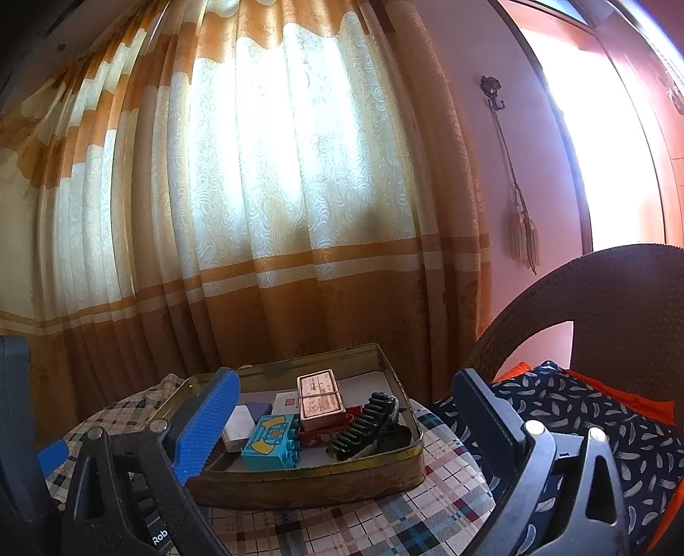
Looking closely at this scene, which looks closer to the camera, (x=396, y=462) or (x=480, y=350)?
(x=396, y=462)

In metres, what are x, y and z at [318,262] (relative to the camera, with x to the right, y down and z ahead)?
(-0.055, -0.066, 0.541)

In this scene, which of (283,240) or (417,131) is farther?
(283,240)

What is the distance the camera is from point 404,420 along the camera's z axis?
0.241m

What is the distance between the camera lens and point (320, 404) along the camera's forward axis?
0.772ft

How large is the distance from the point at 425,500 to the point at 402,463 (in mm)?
44

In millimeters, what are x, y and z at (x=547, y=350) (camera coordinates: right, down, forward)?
(605, 167, 599)

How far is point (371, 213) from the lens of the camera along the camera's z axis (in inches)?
23.45

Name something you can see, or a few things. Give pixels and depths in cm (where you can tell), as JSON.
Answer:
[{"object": "dark patterned cushion", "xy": [599, 419]}, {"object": "black hair clip", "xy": [368, 424], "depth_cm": 18.9}, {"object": "brass tin tray", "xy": [308, 483], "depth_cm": 14.9}, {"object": "tassel", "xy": [524, 240], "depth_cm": 56.9}, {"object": "blue brick", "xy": [270, 442], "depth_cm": 20.2}, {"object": "wicker chair", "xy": [620, 308]}]

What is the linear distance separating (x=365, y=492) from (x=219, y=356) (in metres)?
0.568

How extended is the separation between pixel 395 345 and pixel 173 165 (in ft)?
2.471

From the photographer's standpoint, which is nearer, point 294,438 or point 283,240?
point 294,438

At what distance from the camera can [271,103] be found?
50.3 centimetres

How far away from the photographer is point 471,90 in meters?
0.527

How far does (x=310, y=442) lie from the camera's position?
0.223 m

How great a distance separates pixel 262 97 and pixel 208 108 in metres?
0.163

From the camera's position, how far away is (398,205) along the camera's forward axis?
499 mm

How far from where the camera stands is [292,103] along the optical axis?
0.492m
